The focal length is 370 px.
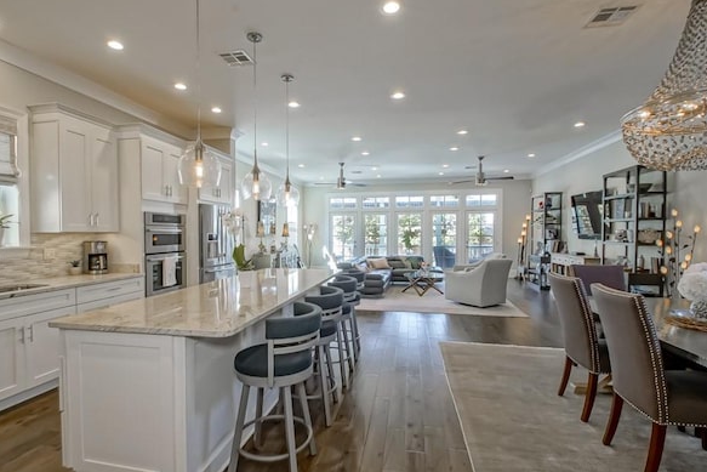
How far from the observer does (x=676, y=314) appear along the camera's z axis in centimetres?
267

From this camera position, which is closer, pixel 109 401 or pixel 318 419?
pixel 109 401

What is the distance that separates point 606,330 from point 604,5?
86.4 inches

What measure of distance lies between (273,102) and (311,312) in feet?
10.3

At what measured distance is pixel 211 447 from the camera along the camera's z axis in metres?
2.07

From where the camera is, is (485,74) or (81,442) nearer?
(81,442)

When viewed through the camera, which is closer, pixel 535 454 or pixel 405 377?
pixel 535 454

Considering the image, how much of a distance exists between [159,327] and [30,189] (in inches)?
110

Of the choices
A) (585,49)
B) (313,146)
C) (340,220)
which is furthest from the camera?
(340,220)

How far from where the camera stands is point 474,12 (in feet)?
8.77

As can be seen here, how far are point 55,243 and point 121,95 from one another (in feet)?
6.01

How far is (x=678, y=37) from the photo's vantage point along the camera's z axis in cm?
300

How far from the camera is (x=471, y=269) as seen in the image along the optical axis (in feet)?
23.5

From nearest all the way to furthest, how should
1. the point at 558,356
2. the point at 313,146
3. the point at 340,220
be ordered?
1. the point at 558,356
2. the point at 313,146
3. the point at 340,220

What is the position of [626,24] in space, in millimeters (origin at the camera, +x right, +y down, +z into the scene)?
(2068, -1603, 2837)

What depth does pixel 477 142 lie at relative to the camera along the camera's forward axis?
22.0ft

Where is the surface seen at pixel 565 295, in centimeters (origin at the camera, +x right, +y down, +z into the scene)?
(162, 45, 290)

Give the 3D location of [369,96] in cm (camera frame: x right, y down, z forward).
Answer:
(18, -164, 437)

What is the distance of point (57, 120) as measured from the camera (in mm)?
3414

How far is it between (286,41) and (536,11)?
1.92 meters

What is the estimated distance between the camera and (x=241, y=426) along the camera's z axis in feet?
6.86

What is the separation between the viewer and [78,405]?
193cm

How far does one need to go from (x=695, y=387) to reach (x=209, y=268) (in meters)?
4.87
